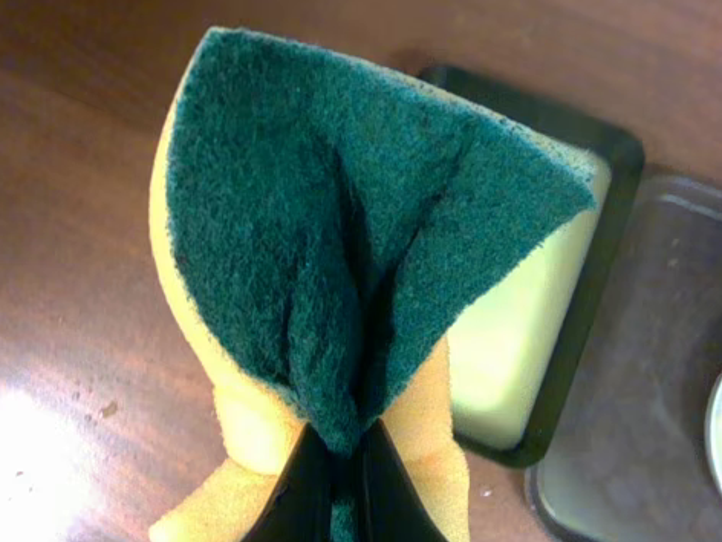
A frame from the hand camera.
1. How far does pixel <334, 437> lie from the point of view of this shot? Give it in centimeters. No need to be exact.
8 cm
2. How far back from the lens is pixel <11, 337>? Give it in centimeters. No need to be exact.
40 cm
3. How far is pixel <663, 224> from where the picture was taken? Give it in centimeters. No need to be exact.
41 cm
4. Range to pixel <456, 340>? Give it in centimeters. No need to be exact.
39 cm
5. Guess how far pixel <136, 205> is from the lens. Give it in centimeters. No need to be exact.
42 cm
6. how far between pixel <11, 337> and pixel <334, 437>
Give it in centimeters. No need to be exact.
42 cm
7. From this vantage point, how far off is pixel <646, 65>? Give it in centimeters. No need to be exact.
45 cm
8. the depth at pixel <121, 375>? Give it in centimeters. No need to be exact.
39 cm
